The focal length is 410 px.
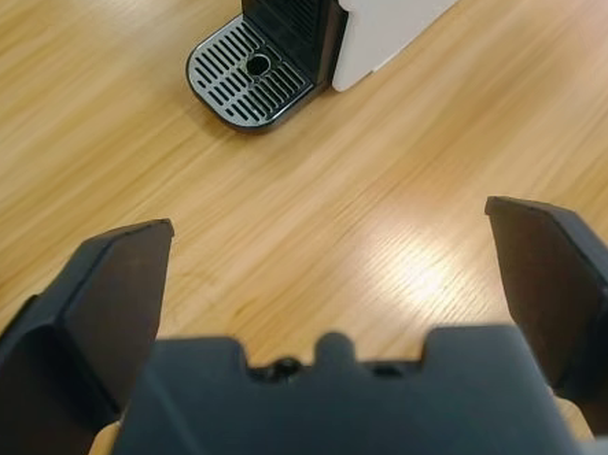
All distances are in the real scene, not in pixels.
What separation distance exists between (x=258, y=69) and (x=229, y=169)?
8.0 cm

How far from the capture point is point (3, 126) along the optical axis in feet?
1.047

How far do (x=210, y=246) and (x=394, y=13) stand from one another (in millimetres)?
216

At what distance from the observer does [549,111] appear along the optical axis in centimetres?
37.5

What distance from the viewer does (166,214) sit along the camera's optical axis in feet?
1.034

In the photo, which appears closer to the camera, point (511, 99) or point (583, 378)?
point (583, 378)

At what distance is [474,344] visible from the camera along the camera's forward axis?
0.173 ft

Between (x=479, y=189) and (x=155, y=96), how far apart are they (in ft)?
0.917

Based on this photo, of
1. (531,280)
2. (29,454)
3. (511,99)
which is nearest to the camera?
(29,454)

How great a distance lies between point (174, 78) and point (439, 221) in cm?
24.7

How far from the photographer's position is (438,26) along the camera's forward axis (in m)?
0.384

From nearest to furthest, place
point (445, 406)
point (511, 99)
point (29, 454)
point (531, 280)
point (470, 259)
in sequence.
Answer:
1. point (445, 406)
2. point (29, 454)
3. point (531, 280)
4. point (470, 259)
5. point (511, 99)

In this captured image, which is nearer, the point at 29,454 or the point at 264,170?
the point at 29,454

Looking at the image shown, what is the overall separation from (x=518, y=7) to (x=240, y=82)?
0.289 meters

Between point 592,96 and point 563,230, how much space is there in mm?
392

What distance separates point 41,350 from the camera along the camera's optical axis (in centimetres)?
7.4

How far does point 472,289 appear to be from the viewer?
1.063 feet

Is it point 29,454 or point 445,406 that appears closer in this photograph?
point 445,406

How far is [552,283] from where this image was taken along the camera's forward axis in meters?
0.087

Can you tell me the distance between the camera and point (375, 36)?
12.07 inches

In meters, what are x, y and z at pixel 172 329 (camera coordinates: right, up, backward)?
(-0.095, -0.074, -0.295)

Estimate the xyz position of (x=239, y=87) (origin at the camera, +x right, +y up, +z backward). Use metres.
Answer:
(-0.049, 0.107, -0.320)

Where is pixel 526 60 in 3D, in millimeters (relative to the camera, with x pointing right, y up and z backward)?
(211, 158, -386)
